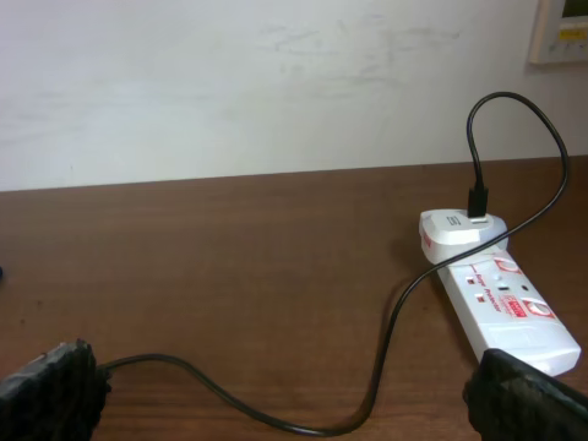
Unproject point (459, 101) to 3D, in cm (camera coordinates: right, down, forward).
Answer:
(23.6, -17.0, 56.5)

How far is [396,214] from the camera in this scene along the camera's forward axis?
490 mm

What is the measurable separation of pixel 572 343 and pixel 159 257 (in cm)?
38.6

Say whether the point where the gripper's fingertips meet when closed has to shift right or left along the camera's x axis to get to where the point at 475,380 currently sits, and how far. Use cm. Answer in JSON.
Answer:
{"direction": "right", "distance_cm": 4.4}

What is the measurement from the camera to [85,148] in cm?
60.6

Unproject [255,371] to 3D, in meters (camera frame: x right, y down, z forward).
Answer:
(-0.029, 0.114, 0.301)

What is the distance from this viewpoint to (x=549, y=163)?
593mm

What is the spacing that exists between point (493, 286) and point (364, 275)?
0.115m

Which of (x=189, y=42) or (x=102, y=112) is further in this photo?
(x=102, y=112)

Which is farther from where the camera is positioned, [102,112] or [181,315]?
[102,112]

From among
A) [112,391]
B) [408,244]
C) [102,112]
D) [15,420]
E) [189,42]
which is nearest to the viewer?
[15,420]

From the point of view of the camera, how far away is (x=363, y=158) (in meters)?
0.611

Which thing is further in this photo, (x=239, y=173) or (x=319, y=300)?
(x=239, y=173)

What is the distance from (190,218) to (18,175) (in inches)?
13.16

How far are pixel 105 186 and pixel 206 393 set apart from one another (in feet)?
1.503

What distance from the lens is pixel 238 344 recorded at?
325mm

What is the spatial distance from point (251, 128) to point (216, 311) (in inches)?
12.41

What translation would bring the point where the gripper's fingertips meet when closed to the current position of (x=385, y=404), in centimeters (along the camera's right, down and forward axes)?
(6.3, 9.0, 17.4)

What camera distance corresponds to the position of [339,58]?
0.537 metres

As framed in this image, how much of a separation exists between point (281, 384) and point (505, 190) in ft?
1.340

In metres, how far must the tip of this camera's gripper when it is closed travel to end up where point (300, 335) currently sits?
0.243

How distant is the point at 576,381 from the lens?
0.900ft

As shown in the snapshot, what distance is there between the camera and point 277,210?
1.723 feet

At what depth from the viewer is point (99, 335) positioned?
346 mm

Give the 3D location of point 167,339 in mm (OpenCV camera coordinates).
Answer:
(-107, 101, 335)

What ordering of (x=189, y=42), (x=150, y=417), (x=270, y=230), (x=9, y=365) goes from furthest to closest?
(x=189, y=42) > (x=270, y=230) > (x=9, y=365) > (x=150, y=417)

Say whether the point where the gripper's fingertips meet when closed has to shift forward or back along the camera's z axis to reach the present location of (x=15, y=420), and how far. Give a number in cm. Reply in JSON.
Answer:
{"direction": "back", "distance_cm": 2.7}
